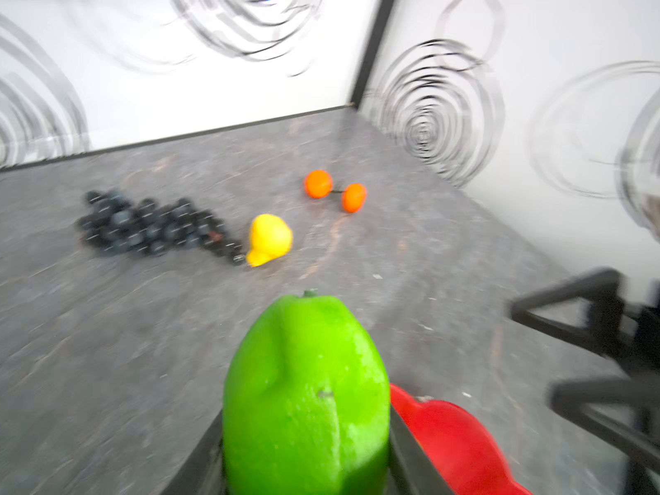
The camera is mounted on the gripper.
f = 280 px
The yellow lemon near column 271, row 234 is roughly 5 cm across.
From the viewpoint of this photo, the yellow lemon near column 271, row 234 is 33 cm away.
